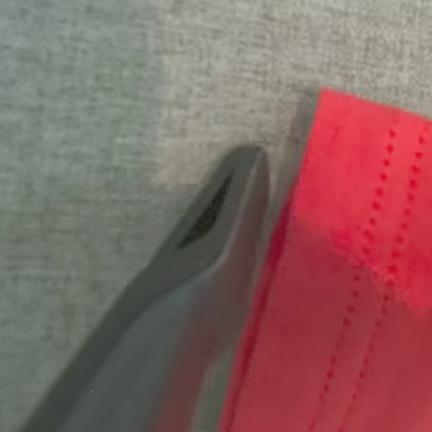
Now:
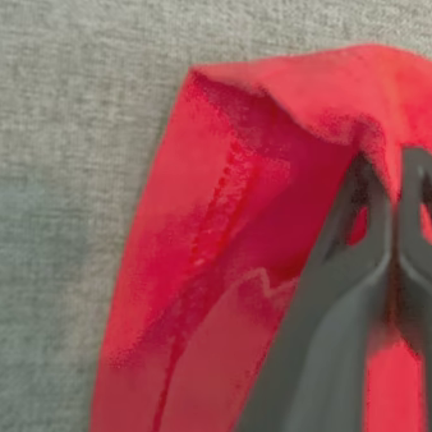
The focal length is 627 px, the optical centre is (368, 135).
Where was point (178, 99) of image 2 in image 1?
moved
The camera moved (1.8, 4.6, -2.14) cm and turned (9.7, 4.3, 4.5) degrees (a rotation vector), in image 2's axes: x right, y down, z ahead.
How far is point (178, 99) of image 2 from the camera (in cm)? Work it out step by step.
Match in image 1: it moved, so can't triangulate
Depth by eye: about 11.8 cm
